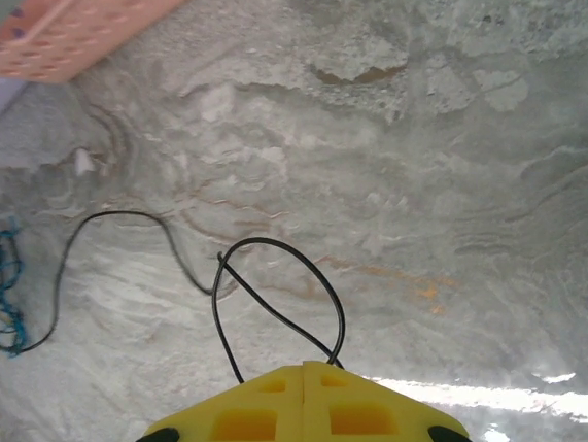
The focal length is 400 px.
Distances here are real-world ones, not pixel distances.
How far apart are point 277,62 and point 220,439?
5.82 inches

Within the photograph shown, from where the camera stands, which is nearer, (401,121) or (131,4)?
(401,121)

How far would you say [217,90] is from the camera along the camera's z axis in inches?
7.59

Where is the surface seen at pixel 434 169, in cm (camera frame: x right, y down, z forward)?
(4.8, -1.8, 13.7)

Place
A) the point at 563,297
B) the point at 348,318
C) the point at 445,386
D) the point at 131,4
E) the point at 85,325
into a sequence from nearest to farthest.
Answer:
the point at 563,297 → the point at 445,386 → the point at 348,318 → the point at 131,4 → the point at 85,325

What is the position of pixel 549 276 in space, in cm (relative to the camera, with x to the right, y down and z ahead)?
(7.8, 1.7, 12.0)

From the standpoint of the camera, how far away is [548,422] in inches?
4.87

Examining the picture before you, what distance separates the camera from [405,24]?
13.8cm

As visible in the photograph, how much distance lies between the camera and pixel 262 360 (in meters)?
0.20

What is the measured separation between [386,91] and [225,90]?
0.267 feet

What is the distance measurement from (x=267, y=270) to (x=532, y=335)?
0.355 ft

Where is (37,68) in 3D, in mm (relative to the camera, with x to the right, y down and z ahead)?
(-145, -86, 229)

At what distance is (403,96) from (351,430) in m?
0.11

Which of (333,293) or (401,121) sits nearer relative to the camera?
(401,121)

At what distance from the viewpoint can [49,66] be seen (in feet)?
0.76

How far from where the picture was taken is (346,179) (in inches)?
6.20

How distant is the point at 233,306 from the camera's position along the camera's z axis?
0.20 metres

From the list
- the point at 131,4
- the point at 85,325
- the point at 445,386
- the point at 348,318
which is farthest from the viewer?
the point at 85,325

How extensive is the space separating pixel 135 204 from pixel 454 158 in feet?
0.61

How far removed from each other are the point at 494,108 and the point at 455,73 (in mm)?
17

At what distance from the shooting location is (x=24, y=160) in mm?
327

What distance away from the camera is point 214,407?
0.07m

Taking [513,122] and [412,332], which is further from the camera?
[412,332]
